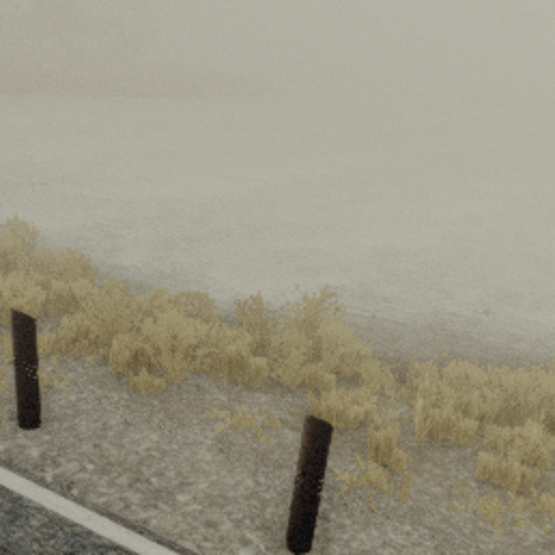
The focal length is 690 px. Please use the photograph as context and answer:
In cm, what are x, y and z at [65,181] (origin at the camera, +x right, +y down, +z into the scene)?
(-503, -210, 1677)

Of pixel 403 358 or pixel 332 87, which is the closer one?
pixel 403 358

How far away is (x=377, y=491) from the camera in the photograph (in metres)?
5.30

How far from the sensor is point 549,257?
597 inches

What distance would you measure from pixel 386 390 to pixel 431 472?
1473mm

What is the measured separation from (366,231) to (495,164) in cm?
1598

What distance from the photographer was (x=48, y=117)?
27338 millimetres

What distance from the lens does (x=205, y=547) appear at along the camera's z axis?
4.35m

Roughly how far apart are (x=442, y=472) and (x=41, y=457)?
10.8ft

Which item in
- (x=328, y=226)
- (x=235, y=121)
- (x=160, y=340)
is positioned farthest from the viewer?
(x=235, y=121)

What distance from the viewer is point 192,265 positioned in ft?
37.4

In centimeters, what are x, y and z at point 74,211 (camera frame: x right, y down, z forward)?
(-405, -118, 1397)

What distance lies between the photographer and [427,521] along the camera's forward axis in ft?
16.4

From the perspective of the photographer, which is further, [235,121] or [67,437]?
[235,121]

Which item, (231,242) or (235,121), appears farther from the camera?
(235,121)

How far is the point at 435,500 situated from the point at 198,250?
7827mm

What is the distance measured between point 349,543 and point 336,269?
25.5 feet

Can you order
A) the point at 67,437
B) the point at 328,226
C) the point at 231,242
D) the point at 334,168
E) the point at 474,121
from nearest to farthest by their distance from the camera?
the point at 67,437 < the point at 231,242 < the point at 328,226 < the point at 334,168 < the point at 474,121

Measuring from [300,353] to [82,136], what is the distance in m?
19.1
